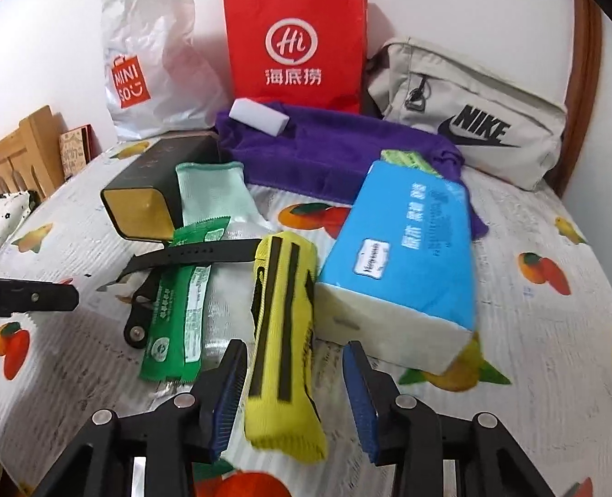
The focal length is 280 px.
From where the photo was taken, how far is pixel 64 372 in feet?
0.448

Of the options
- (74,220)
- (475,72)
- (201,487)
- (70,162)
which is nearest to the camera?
(201,487)

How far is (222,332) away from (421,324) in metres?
0.105

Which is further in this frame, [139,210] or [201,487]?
[139,210]

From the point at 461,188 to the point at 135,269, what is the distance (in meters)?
0.275

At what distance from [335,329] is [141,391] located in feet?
0.425

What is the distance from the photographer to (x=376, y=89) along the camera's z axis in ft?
1.357

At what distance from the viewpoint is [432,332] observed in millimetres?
129

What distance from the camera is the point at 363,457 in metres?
0.117

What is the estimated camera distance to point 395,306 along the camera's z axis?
12.8 cm

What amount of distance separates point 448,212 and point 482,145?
0.921ft

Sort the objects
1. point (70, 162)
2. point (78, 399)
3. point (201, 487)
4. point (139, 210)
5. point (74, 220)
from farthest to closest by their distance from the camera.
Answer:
point (70, 162) → point (74, 220) → point (139, 210) → point (78, 399) → point (201, 487)

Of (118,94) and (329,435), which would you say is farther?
(118,94)

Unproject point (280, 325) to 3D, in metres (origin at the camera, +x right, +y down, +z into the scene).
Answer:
(-0.010, 0.031, 0.112)

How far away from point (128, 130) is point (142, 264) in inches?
17.36

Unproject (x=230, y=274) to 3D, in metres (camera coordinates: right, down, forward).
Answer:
(-0.047, 0.015, 0.170)

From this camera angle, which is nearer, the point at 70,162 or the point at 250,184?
the point at 250,184

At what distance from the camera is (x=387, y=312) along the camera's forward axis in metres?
0.133

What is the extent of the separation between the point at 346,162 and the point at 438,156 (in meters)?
0.124

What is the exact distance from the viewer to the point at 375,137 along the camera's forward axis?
0.410m

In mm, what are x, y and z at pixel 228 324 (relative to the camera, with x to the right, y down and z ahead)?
(-43, 42, 149)

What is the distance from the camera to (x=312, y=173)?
27.9 centimetres

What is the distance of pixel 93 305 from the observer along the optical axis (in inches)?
7.19
